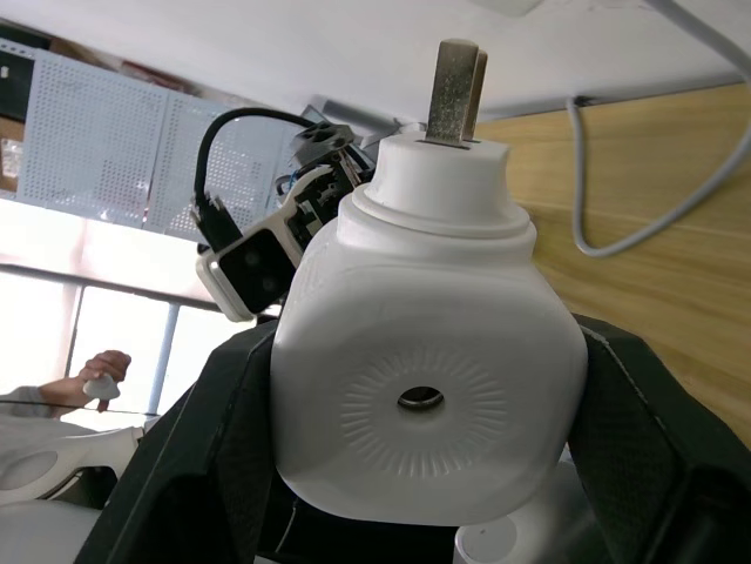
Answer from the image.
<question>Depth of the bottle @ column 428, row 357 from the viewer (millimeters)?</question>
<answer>About 77 mm.</answer>
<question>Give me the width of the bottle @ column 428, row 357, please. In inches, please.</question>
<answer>About 2.1 in.</answer>
